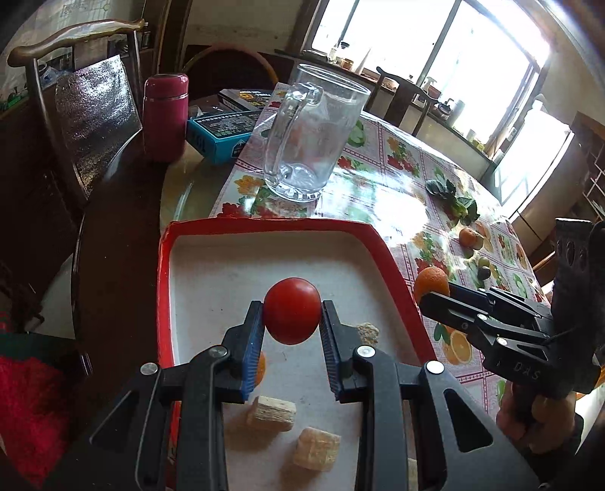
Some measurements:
- Measure the straight-line distance from the red tomato @ (291, 315) to the pink flask @ (165, 117).
- 30.5 cm
- depth of the red tomato @ (291, 315)
- 10.5 cm
- camera-to-blue box @ (223, 132) minus camera-to-red-rimmed tray @ (166, 302)?
- 13.0 cm
- What is the distance between the camera and point (277, 412)?
- 11.4 cm
